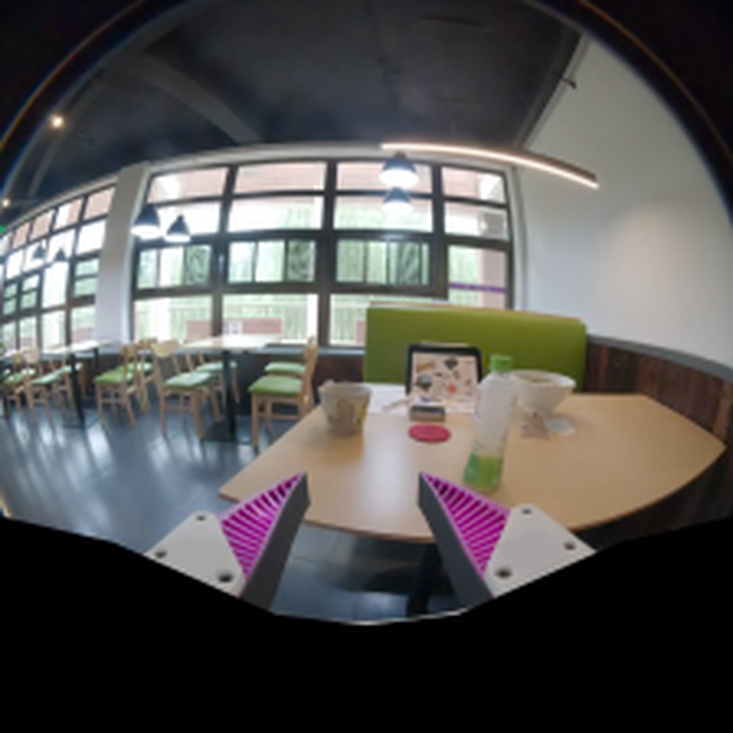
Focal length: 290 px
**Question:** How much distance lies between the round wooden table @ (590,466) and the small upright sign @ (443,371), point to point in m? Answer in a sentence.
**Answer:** They're about 0.55 meters apart.

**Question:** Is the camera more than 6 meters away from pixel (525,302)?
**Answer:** No

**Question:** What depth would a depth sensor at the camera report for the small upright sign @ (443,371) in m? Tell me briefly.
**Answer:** 0.86 meters, roughly.

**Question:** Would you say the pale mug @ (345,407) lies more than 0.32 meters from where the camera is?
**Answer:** Yes

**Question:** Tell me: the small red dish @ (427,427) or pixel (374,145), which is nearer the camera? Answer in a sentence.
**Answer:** The small red dish @ (427,427) sits closer.

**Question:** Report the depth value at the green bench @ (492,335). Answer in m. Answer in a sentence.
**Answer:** That's 1.34 meters.

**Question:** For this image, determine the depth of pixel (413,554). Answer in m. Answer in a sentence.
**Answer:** It's 1.08 meters away.

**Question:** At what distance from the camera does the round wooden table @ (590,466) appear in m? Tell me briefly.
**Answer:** Roughly 0.36 meters from the viewpoint.

